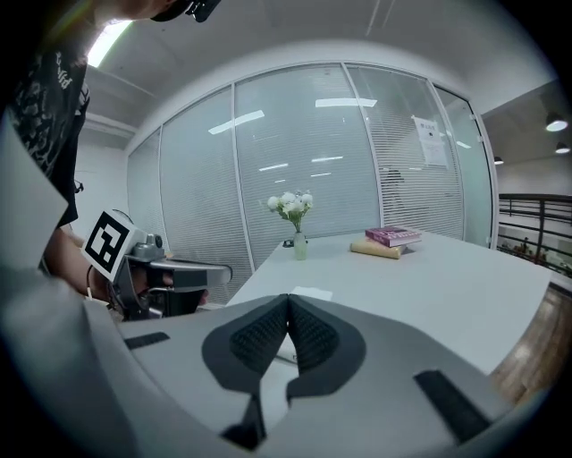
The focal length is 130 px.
[request] How much distance separates the camera from the surface at column 237, row 152?
[reply] approx. 104.6 centimetres
[request] I'm checking: the surface at column 383, row 135 further than 38 centimetres from the camera?
[reply] yes
[request] How far off is the surface at column 271, row 221 from the surface at column 172, row 168?
[reply] approx. 133.0 centimetres
